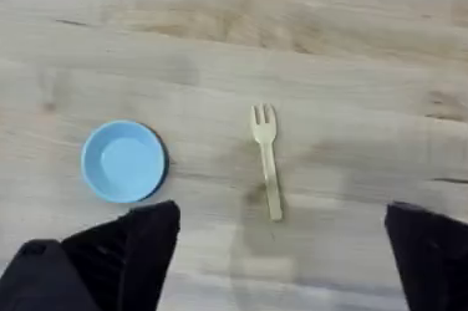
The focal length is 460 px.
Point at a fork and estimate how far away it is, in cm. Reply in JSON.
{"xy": [268, 159], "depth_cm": 43.9}
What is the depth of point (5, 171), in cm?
44.2
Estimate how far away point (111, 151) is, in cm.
43.7
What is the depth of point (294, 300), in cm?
44.6
